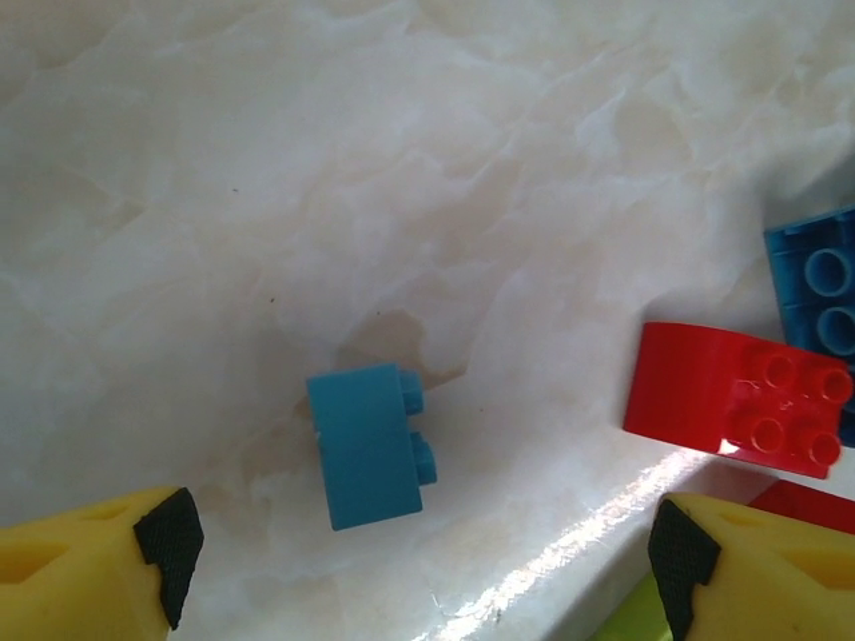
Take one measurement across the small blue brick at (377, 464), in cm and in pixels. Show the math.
True span ≈ 3.1 cm
Edges: (361, 368), (387, 518)
Span in the image = √((387 − 361)² + (518 − 368)²) = 152 px
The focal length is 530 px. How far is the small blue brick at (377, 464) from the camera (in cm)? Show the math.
Distance from the camera = focal length × true span / span in the image = 530 × 3.1 / 152 = 10.8 cm
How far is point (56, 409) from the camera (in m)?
0.131
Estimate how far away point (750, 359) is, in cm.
13.3
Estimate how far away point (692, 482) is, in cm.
14.9
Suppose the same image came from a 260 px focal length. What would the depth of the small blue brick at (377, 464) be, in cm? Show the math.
Distance from the camera = focal length × true span / span in the image = 260 × 3.1 / 152 = 5.3 cm
